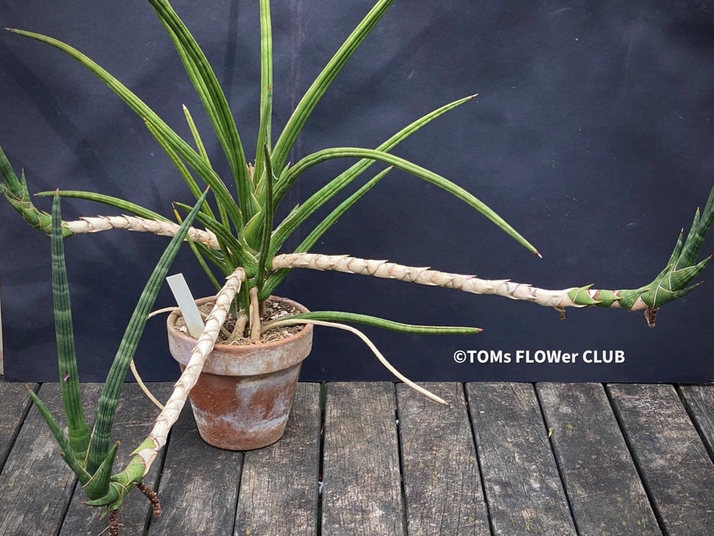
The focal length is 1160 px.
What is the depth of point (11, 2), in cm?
133.9
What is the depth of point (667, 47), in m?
1.372
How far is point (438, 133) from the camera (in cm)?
139.7
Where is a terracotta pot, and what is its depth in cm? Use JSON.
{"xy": [243, 387], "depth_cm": 126.9}
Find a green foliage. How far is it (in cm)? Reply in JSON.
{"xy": [79, 436], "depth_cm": 97.5}
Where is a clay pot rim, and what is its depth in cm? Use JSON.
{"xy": [258, 344], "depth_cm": 124.9}
